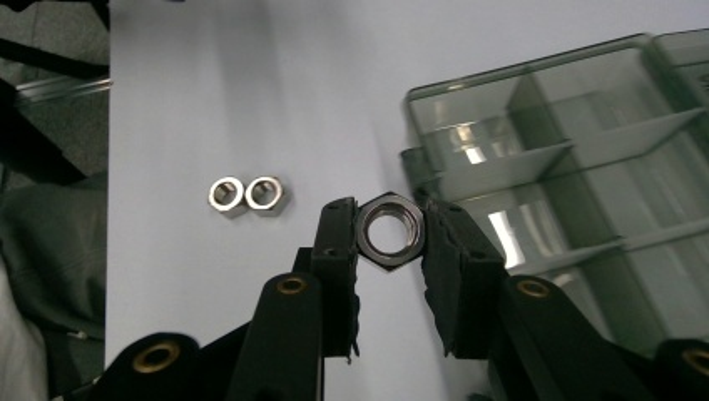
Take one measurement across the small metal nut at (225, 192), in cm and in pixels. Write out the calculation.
Physical size ≈ 2.3 cm
Endpoints: (223, 177), (230, 217)
Size in pixels = √((230 − 223)² + (217 − 177)²) = 41 px
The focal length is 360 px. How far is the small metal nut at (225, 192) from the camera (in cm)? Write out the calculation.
Depth = focal length × physical size ÷ size in pixels = 360 × 2.3 ÷ 41 = 20.2 cm
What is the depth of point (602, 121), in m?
0.213
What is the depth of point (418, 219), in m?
0.093
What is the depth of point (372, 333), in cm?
18.3
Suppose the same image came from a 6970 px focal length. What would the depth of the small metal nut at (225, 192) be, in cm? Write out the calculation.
Depth = focal length × physical size ÷ size in pixels = 6970 × 2.3 ÷ 41 = 391.0 cm
